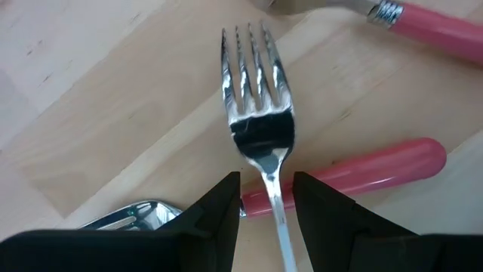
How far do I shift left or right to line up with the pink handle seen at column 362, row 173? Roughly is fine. Probably 5 cm to the right.
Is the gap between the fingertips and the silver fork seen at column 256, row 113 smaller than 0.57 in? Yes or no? No
